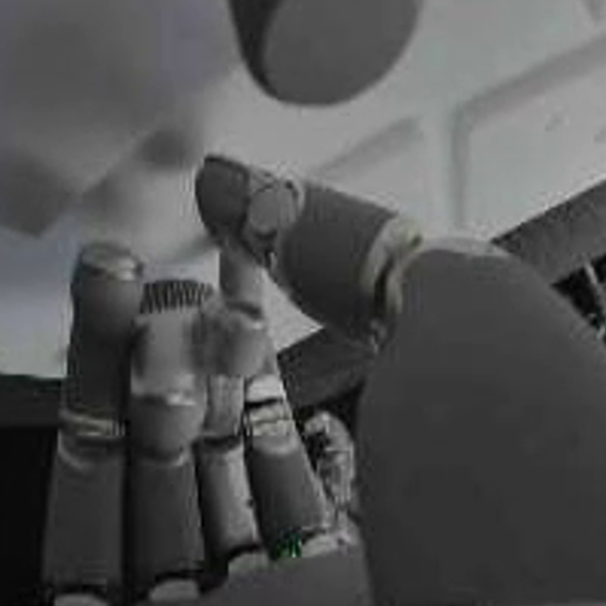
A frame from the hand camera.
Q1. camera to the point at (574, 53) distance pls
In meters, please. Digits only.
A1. 0.115

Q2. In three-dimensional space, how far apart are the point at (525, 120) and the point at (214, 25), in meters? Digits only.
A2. 0.117

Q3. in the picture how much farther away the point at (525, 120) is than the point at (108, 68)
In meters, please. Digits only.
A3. 0.065

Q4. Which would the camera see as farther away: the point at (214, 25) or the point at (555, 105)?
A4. point at (555, 105)

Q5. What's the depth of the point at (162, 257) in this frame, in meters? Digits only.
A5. 0.150

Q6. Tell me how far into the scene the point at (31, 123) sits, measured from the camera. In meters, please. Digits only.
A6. 0.069

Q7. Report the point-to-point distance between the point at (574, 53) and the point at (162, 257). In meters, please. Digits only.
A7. 0.162

